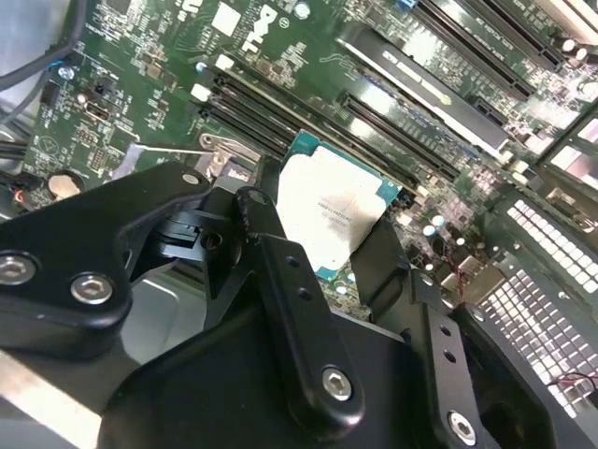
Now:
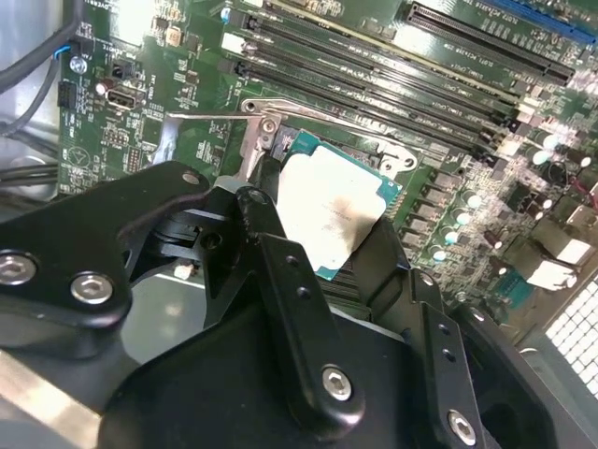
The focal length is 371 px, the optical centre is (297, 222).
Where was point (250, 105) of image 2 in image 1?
[208, 138]
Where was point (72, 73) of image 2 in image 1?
[58, 77]
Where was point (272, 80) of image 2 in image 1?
[229, 125]
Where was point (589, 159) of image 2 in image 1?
[463, 240]
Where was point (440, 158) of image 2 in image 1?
hidden
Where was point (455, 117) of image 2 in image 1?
hidden
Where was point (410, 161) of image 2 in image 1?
hidden
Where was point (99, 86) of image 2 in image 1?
[80, 96]
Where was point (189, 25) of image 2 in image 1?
[169, 65]
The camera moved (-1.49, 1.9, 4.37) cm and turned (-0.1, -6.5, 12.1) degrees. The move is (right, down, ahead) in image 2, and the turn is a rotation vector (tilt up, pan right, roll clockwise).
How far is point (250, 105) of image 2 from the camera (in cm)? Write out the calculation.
Match in image 1: (208, 138)
Lens distortion: small
Without the rotation = (208, 138) rotated by (0.1, 6.5, -12.1) degrees = (236, 155)
Parallax in y = 155 − 105 = 50 px
Pixels from centre = 155 − 222 = -67 px
Depth = (focal length × move down − pixels from centre × move ahead) / parallax = (371 × 1.9 − (-67) × 4.37) / 50 = (704.9 − (-292.79)) / 50 = 997.69 / 50 = 20.0 cm
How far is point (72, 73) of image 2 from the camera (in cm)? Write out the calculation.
Match in image 1: (58, 77)
Lens distortion: small
Without the rotation = (58, 77) rotated by (0.1, 6.5, -12.1) degrees = (91, 131)
Parallax in y = 131 − 73 = 58 px
Pixels from centre = 131 − 222 = -91 px
Depth = (focal length × move down − pixels from centre × move ahead) / parallax = (371 × 1.9 − (-91) × 4.37) / 58 = (704.9 − (-397.67)) / 58 = 1102.57 / 58 = 19.0 cm
